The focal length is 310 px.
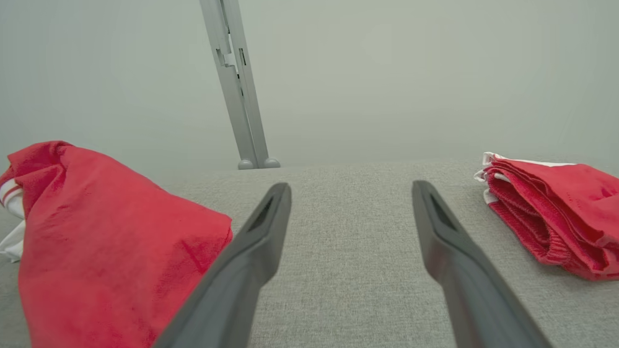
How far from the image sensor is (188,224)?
0.253 m

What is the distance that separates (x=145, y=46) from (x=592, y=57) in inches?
37.99

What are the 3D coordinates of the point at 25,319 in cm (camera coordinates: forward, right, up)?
(25.7, -22.7, -11.6)

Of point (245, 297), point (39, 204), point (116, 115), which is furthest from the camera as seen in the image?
point (116, 115)

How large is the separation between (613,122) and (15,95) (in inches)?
56.63

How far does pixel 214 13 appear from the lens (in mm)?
634

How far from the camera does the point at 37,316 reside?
0.229 meters

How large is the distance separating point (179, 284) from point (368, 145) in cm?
57.9

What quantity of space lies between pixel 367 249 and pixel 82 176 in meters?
0.277

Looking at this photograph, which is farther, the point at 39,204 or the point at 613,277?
the point at 39,204

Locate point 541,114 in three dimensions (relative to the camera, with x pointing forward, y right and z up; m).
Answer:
(0.648, 0.537, 0.137)

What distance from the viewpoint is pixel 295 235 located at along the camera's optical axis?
0.302 metres

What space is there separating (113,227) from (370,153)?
1.895 feet

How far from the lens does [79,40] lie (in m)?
0.692

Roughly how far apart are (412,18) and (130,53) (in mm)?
609

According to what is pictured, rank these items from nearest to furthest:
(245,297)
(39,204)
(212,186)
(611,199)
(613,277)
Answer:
1. (245,297)
2. (613,277)
3. (611,199)
4. (39,204)
5. (212,186)

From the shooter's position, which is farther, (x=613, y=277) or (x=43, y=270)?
(x=43, y=270)

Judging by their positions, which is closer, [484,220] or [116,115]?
[484,220]

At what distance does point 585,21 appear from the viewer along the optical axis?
548mm

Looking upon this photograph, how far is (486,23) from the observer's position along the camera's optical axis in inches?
22.63

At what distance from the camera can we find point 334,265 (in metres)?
0.262

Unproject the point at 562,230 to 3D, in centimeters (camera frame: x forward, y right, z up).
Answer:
(21.5, 19.5, -4.4)

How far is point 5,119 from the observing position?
2.653ft
